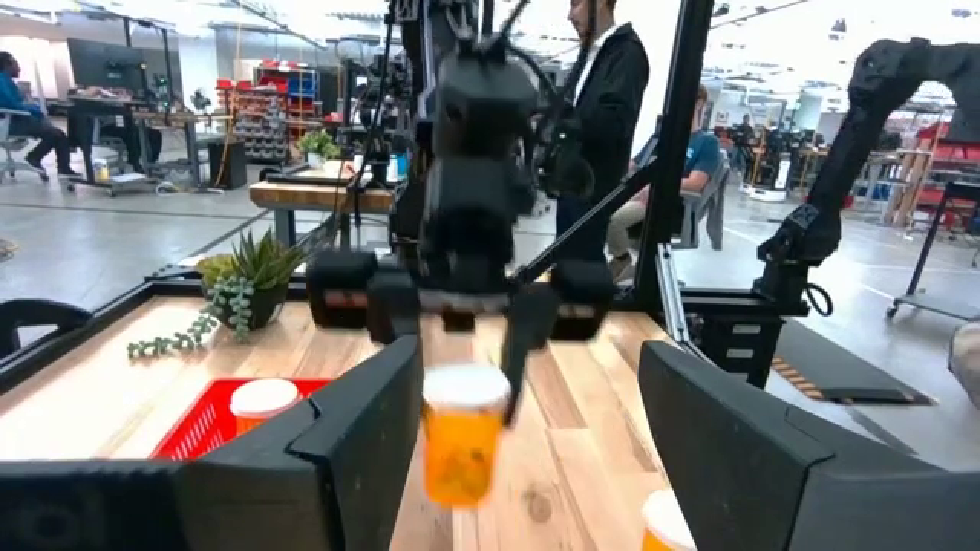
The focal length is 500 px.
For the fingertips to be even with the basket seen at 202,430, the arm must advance 20.1 centimetres.
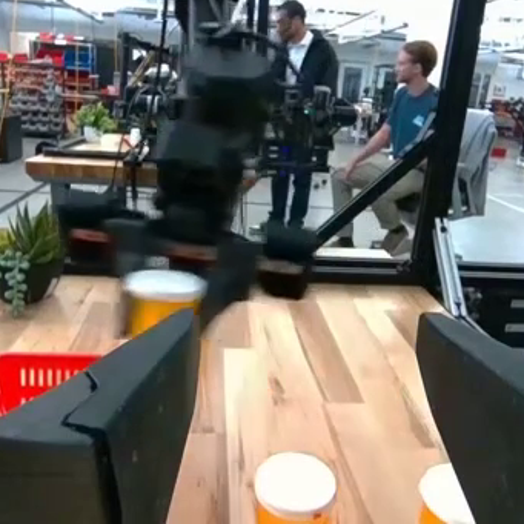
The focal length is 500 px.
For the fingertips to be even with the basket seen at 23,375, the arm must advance 24.4 centimetres.
